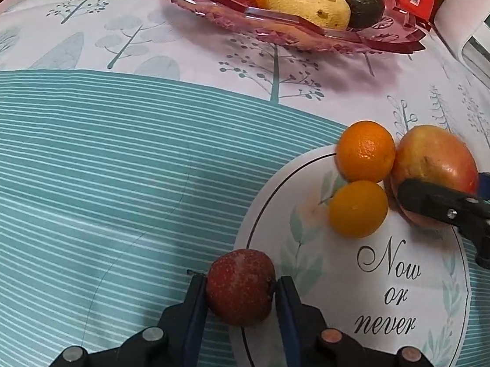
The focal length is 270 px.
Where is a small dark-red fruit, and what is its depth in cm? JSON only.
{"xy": [241, 294], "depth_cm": 9.9}
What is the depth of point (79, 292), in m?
0.116
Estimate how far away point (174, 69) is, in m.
0.173
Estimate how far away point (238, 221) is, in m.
0.143
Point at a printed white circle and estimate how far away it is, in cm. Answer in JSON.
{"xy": [392, 292], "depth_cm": 14.6}
